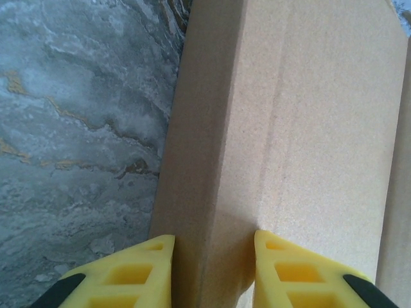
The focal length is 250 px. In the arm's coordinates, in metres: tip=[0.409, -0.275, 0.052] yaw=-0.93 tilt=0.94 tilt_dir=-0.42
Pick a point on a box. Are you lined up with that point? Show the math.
Box: pixel (308, 128)
Where the gripper would land if it went straight down: (212, 248)
Gap right in the image ≈ 0.045 m
Gap up in the image ≈ 0.045 m
Image right, in the arm's axes = (cos(yaw), sin(yaw)) = (cos(-0.93), sin(-0.93)) = (0.598, -0.802)
Image up, in the arm's axes = (-sin(yaw), cos(yaw)) = (0.802, 0.598)
Move = gap right × image right + gap up × image up = 0.045 × (0.598, -0.802) + 0.045 × (0.802, 0.598) = (0.063, -0.009) m
Goal = tip + move = (0.409, -0.275) + (0.063, -0.009) = (0.472, -0.284) m
Distance to move = √(0.063² + (-0.009)²) = 0.064 m
Lined up (within 0.02 m)? 0.064 ≥ 0.02, so no
